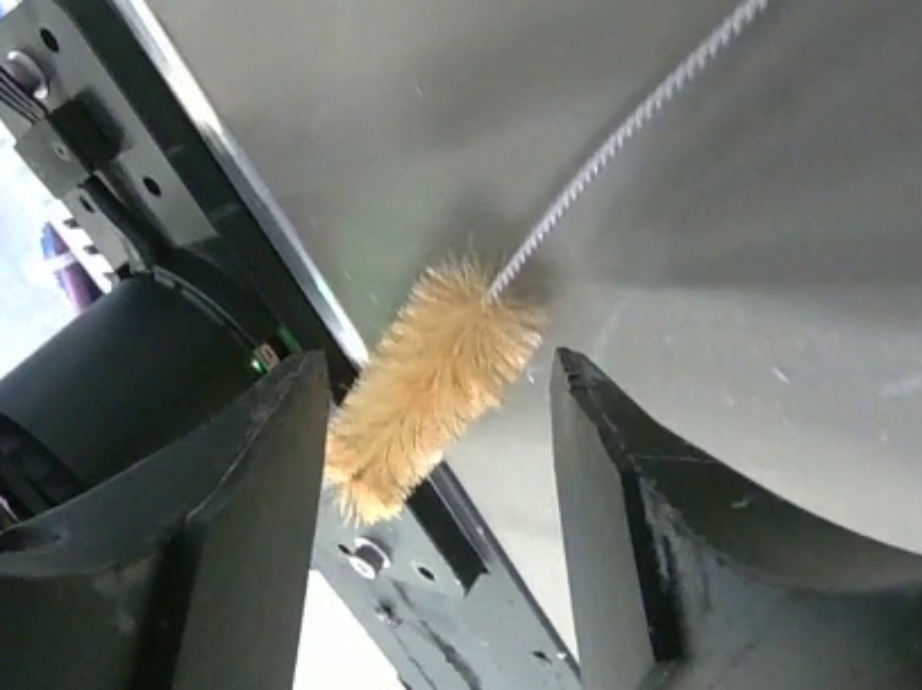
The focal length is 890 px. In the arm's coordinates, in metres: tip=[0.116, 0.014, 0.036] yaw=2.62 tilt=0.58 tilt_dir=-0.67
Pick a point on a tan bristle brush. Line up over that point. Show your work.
Tan bristle brush: at (464, 339)
Spot straight below the gripper: (524, 257)
Offset right in the image: about -0.006 m
Offset up in the image: about -0.015 m
Image right, in the arm's axes = (cos(yaw), sin(yaw)) = (cos(2.62), sin(2.62)) = (-0.867, 0.498)
Image up, in the arm's axes = (-sin(yaw), cos(yaw)) = (-0.498, -0.867)
Move = offset right * image right + offset up * image up = -0.006 * (-0.867, 0.498) + (-0.015) * (-0.498, -0.867) = (0.013, 0.010) m
Target = tip + move = (0.116, 0.014) + (0.013, 0.010) = (0.129, 0.024) m
Length of the move = sqrt(0.013^2 + 0.010^2) = 0.016 m
Lined up before moving (within 0.02 m)? 0.016 < 0.02, so yes
